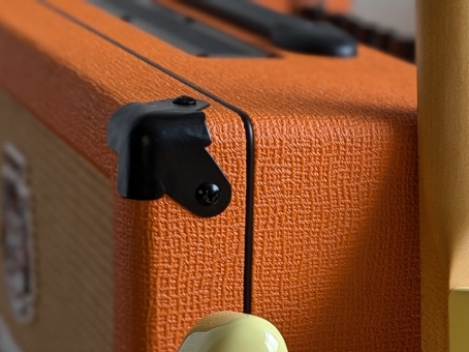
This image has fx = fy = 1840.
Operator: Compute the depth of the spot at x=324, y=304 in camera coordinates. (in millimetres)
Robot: 732 mm
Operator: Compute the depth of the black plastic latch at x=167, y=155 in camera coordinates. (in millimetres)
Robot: 675 mm
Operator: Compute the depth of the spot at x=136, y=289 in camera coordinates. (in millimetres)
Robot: 697 mm
